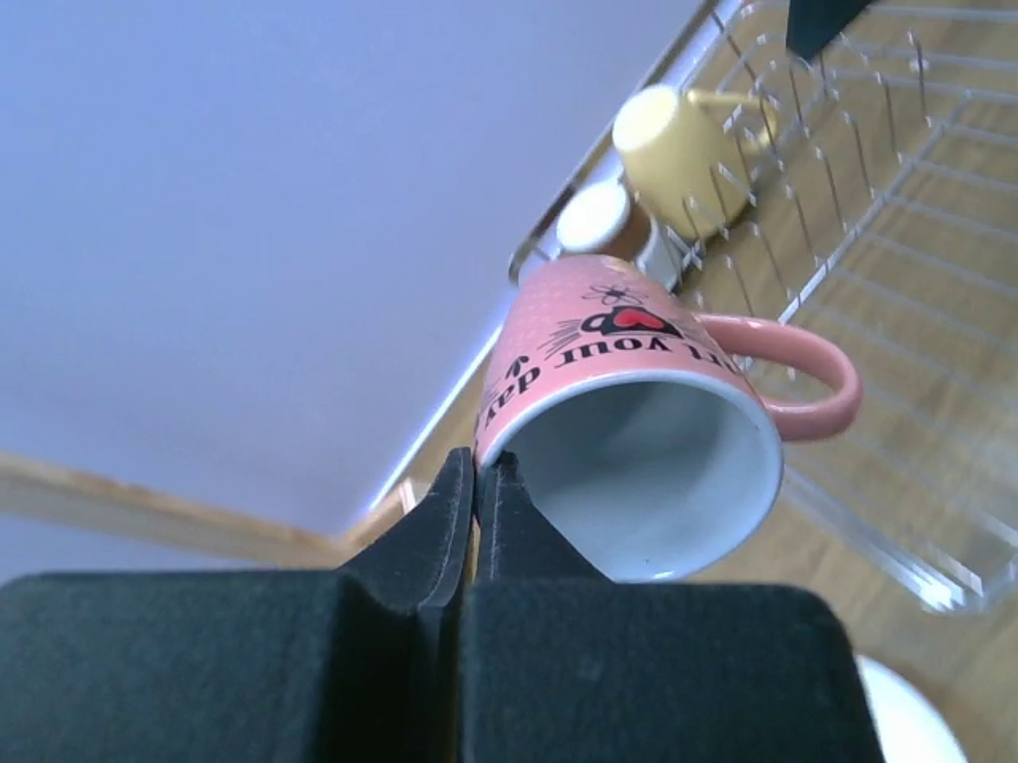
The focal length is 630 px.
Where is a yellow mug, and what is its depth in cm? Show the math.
Location: (687, 170)
Opposite edges: (614, 122), (749, 178)
Apparent size = sqrt((749 - 614)**2 + (178 - 122)**2) = 146 px
Real size ~ 11.7 cm
Depth = focal length * real size / apparent size = 630 * 11.7 / 146 = 50.5 cm
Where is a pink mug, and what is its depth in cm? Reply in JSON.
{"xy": [641, 436], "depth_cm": 17.3}
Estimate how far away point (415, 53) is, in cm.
52.0
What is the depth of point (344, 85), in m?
0.504
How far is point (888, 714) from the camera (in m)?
0.319
